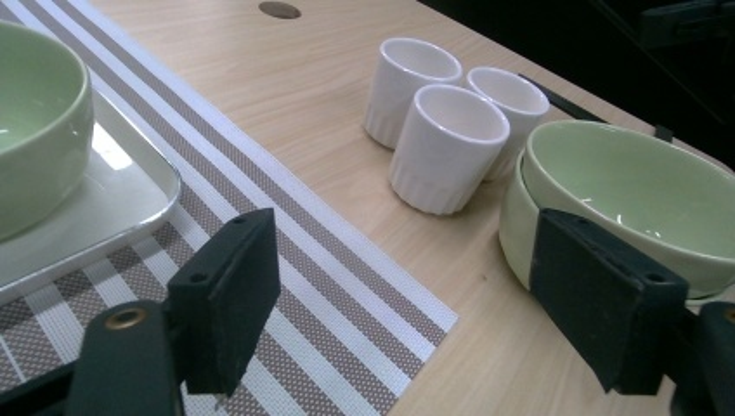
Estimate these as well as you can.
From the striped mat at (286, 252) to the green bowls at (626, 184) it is 0.224 metres.
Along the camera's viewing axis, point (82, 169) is 0.183 metres out.
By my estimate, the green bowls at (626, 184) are 0.247 metres from the camera.
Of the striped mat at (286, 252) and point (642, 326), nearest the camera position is point (642, 326).
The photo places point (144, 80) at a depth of 0.291 metres.
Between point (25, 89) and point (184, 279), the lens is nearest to point (184, 279).
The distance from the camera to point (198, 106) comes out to 0.285 metres.
